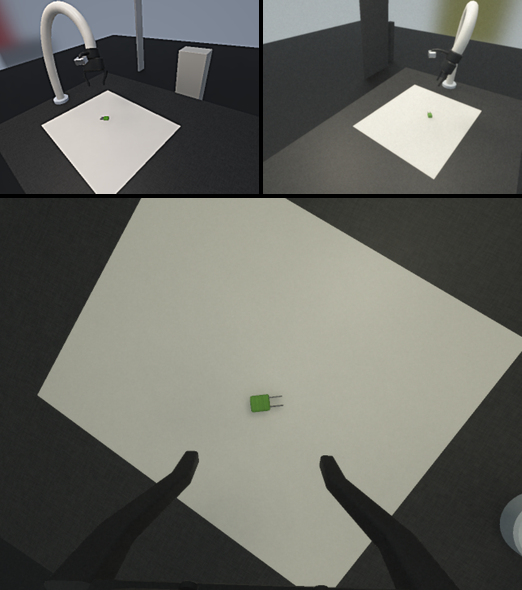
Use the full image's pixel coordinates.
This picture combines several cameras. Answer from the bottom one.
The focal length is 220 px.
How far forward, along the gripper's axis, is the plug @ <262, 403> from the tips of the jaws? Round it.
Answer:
It's 0.17 meters.
